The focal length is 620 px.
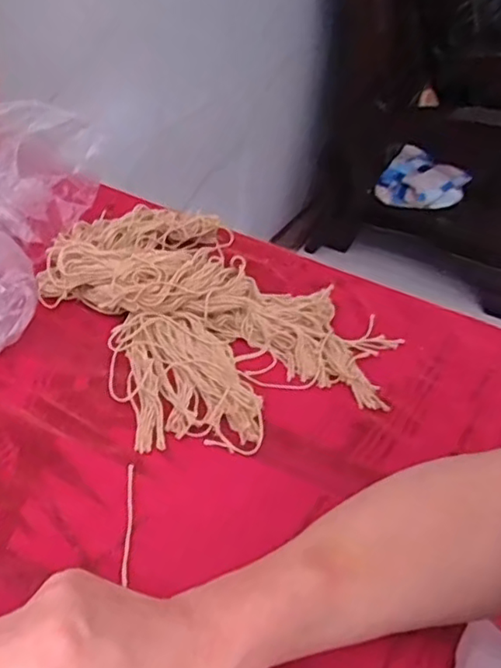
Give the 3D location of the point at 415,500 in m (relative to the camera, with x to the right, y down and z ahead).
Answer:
(0.091, 0.092, 0.349)

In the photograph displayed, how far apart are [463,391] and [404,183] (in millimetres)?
1439

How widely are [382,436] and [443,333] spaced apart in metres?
0.14

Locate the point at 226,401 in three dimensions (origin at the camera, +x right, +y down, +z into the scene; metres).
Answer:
(-0.018, 0.050, 0.463)

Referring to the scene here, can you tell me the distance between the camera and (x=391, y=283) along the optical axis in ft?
6.71

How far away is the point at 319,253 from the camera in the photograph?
2.15 meters

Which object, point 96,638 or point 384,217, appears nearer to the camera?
point 96,638

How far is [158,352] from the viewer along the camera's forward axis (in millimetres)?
502

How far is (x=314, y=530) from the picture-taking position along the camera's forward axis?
1.122ft

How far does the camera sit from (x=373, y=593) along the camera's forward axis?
1.054 ft

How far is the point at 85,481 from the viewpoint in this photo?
1.343 ft

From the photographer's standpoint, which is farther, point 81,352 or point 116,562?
point 81,352

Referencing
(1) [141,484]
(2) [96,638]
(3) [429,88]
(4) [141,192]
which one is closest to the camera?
(2) [96,638]

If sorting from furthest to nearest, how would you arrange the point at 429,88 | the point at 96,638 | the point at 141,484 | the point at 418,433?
1. the point at 429,88
2. the point at 418,433
3. the point at 141,484
4. the point at 96,638

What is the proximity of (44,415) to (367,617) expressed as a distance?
0.26 metres

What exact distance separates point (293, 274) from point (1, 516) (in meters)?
0.34

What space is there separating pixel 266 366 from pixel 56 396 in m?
0.17

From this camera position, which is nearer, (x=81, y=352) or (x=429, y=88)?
(x=81, y=352)

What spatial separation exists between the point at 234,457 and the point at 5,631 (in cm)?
20.0

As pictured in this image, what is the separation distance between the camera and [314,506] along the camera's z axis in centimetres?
41.4

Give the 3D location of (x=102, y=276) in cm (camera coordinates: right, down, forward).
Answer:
(-12.5, -4.9, 52.3)

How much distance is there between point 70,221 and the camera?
24.60 inches

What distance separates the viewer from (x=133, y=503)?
1.305 feet
